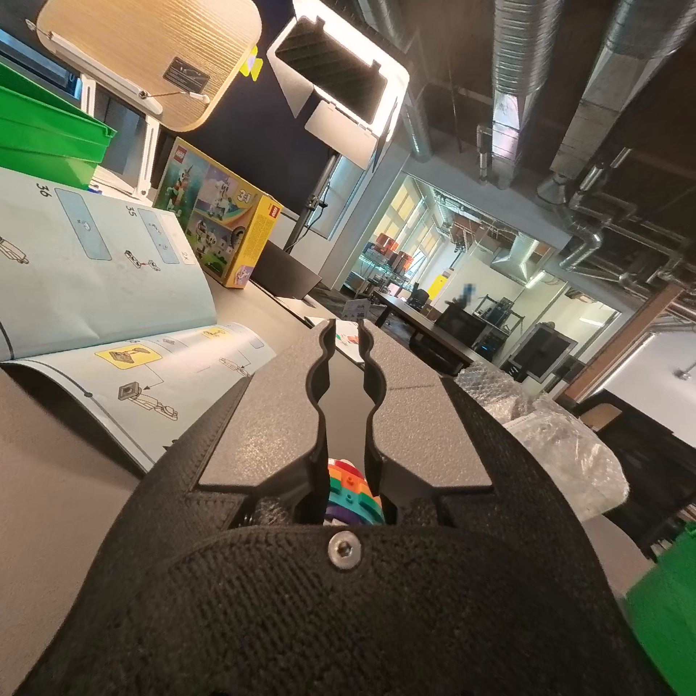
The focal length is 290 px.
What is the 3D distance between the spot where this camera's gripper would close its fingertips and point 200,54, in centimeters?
59.5

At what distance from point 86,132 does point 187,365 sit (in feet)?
1.301

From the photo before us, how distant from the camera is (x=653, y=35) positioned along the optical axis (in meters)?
1.733

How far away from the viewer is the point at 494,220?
15.562 feet

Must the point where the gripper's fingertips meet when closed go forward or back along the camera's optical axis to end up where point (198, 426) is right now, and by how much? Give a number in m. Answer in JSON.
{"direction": "back", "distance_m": 0.075}

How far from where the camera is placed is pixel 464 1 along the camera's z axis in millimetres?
2550

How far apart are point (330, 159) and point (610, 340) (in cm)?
498.2

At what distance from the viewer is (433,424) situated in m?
0.079

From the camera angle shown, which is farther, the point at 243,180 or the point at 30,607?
the point at 243,180

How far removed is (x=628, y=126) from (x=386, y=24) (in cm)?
252.0

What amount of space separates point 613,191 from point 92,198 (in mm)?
5112

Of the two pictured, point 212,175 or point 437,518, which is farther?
point 212,175

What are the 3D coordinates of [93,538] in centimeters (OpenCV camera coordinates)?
(-10.2, 7.6, 11.7)

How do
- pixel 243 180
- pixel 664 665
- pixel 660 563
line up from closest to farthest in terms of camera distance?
pixel 664 665
pixel 660 563
pixel 243 180

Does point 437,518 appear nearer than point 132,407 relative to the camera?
Yes

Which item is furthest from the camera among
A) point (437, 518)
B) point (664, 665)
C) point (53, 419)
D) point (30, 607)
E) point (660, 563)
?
point (660, 563)

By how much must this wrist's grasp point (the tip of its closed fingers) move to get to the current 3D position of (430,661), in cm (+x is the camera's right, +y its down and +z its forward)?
(1.1, 5.5, -11.4)

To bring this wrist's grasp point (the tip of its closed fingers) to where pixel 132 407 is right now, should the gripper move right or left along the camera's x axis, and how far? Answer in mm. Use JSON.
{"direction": "left", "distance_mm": 119}

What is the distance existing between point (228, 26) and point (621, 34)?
2741 millimetres

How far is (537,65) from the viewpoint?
2273 millimetres

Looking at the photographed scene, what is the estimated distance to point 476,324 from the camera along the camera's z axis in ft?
10.089

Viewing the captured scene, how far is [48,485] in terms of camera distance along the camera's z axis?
0.405 ft

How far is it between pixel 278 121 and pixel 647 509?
9.371 ft

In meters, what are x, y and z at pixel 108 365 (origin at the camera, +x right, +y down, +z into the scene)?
(-0.143, 0.010, 0.174)

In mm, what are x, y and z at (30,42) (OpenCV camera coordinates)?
(-1028, -989, 946)

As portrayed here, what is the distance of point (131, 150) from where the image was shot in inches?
82.83

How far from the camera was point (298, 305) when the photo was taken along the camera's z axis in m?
0.565
